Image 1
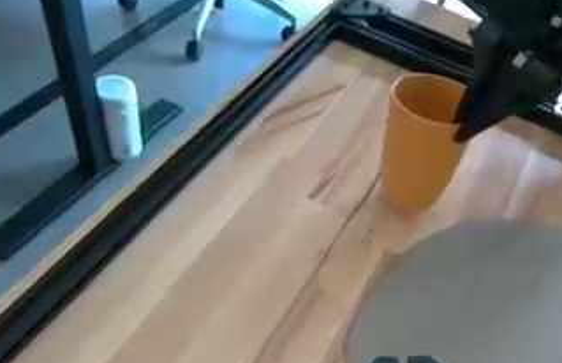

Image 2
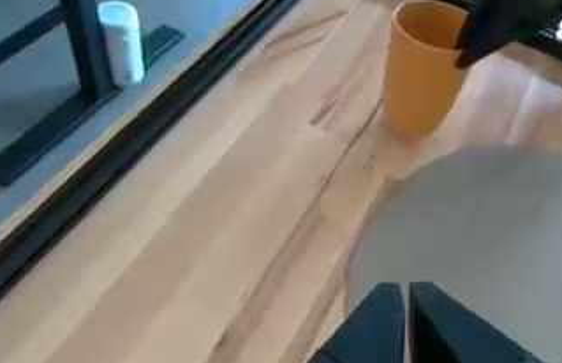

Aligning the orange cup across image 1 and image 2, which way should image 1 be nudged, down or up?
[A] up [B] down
[A] up
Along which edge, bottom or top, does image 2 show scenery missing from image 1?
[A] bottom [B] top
[A] bottom
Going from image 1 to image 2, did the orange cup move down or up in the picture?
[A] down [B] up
[B] up
